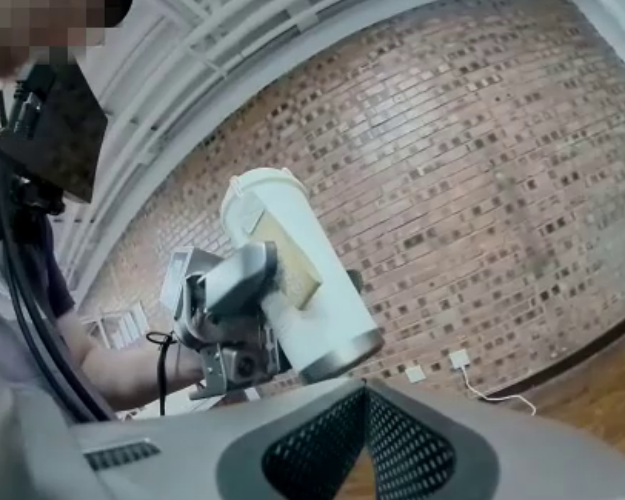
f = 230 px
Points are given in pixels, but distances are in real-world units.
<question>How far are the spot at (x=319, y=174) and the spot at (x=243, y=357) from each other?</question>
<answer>around 1.182m</answer>
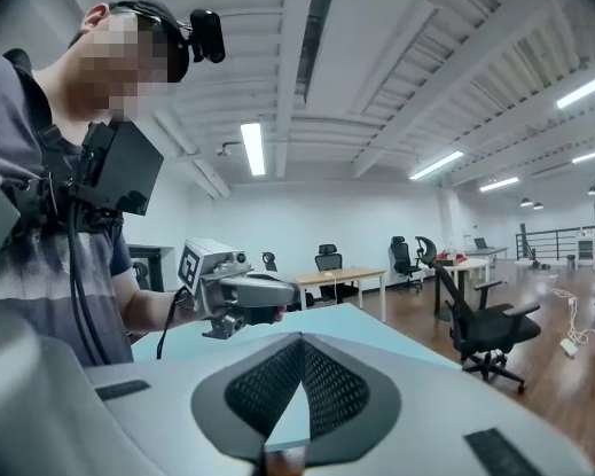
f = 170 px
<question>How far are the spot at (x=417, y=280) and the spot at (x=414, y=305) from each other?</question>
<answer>around 1.551m</answer>
